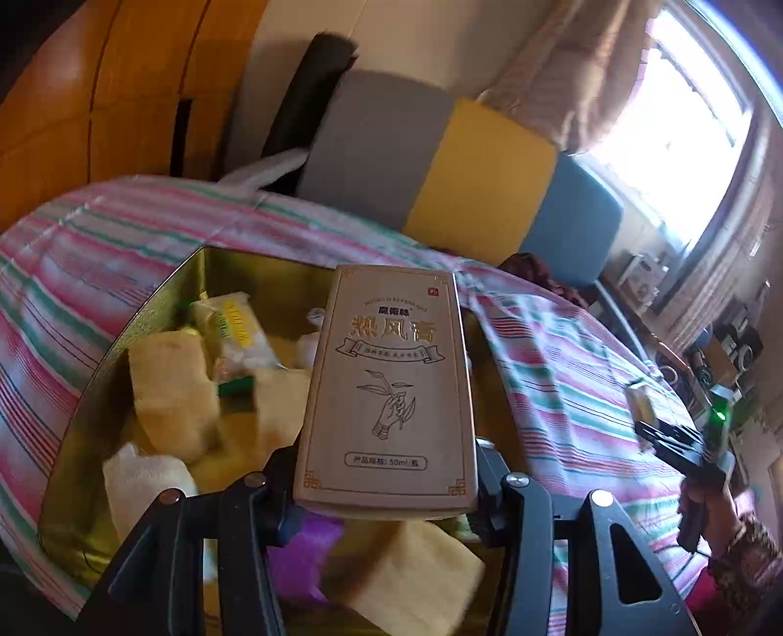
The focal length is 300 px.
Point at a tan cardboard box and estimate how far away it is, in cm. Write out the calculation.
Pixel: (389, 386)
Opposite edges: (309, 388), (471, 398)
Span in pixels = sqrt((471 - 309)^2 + (398 - 388)^2) = 162 px
True span: about 4.9 cm
Depth = focal length * true span / span in pixels = 300 * 4.9 / 162 = 9.1 cm
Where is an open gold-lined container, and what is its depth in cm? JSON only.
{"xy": [147, 313], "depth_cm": 16.4}
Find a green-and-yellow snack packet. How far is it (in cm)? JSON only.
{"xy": [235, 337], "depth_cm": 19.9}
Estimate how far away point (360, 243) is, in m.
0.409
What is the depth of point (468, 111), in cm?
71.1
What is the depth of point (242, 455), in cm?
16.9
